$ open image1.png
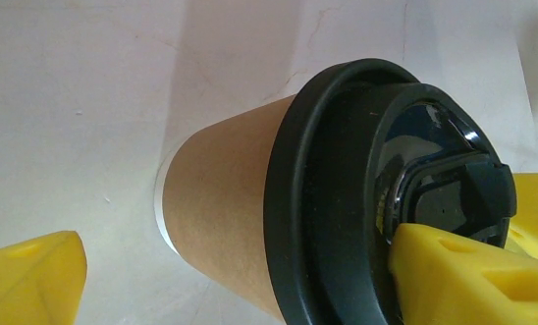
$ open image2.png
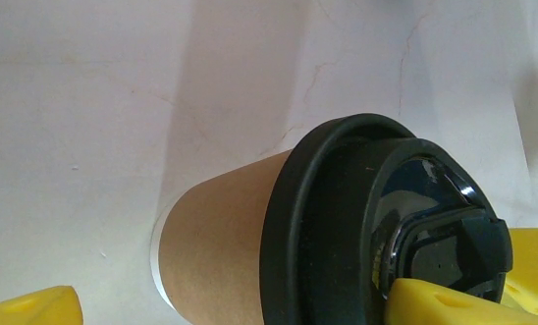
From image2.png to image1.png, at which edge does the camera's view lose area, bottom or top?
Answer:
top
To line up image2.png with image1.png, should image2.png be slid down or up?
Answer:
up
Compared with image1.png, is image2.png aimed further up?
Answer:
yes
